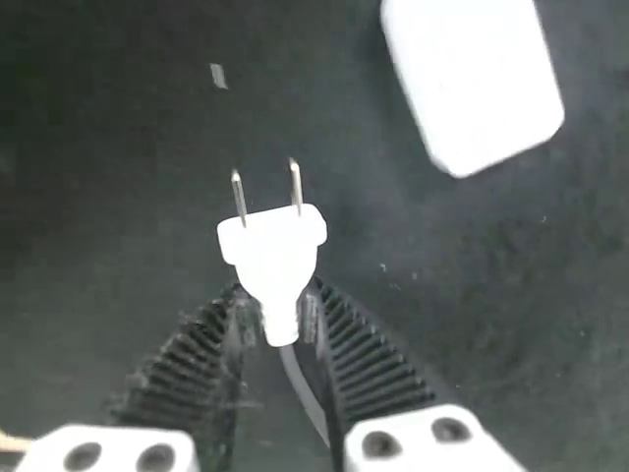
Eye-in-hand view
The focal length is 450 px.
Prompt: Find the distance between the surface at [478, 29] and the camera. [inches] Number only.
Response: 4.1

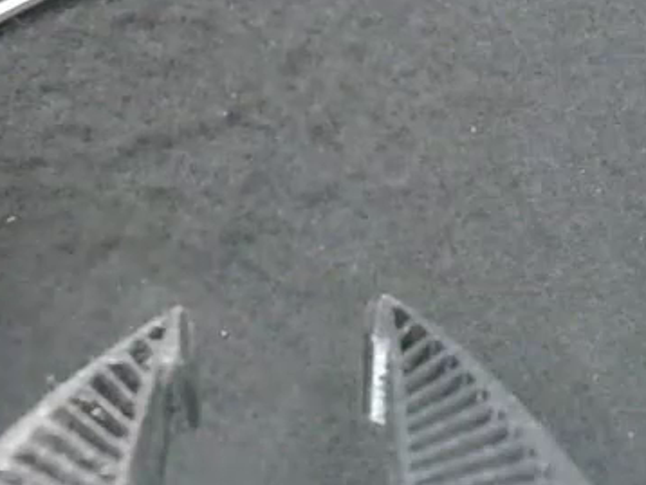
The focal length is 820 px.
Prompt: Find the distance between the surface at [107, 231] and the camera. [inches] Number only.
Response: 6.8

